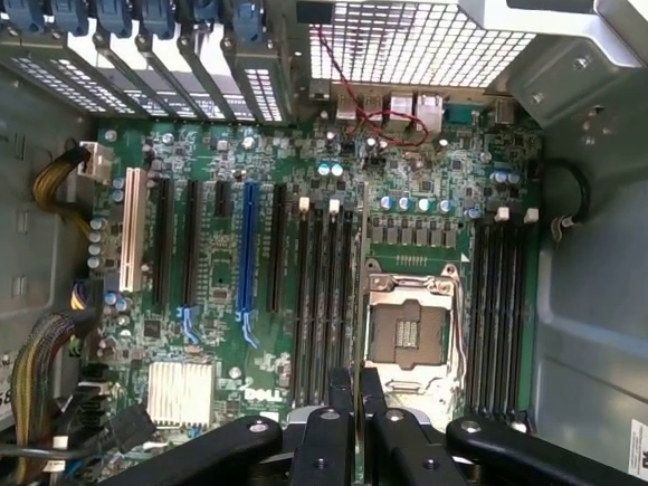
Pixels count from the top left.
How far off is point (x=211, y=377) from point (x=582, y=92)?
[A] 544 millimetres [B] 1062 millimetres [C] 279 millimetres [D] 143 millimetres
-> [C]
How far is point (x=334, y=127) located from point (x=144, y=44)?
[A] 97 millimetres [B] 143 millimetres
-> [B]
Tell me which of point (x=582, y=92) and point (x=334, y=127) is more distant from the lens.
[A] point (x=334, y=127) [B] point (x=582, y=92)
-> [A]
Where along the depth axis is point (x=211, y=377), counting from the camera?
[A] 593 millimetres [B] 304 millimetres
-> [B]
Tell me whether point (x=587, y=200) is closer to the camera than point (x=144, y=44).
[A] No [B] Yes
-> [A]
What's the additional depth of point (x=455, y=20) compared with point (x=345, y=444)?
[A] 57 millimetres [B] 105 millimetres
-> [B]
